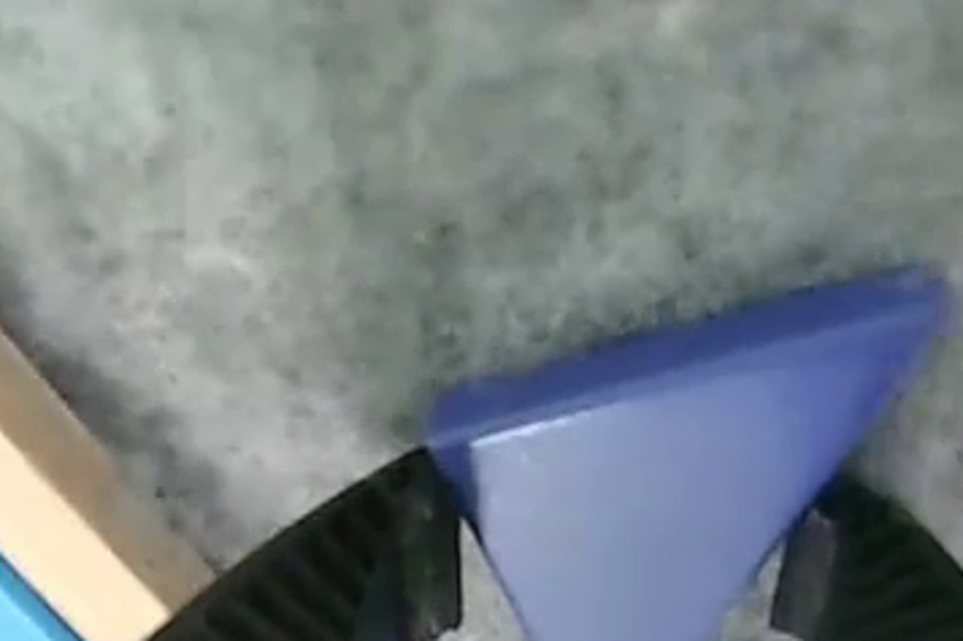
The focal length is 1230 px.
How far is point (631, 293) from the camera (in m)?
0.111
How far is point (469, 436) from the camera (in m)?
0.109
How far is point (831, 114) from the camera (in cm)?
10.1
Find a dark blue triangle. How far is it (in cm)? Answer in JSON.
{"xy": [664, 458], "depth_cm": 10.8}
